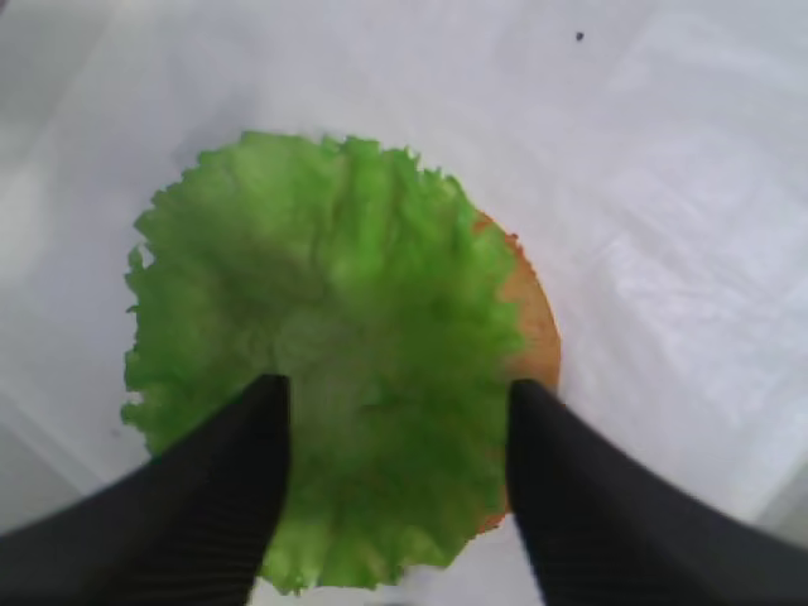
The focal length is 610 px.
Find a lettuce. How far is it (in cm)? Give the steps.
Location: (321, 378)
Opposite edges: (183, 175), (495, 526)
Size in the image = √((495 - 183)² + (526 - 175)²) = 470 px
True size ≈ 11.8 cm
Distance = focal length · true size / size in the image = 610 · 11.8 / 470 = 15.3 cm
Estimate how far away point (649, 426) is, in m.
0.16
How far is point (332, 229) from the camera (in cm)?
15.3
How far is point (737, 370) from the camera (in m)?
0.15
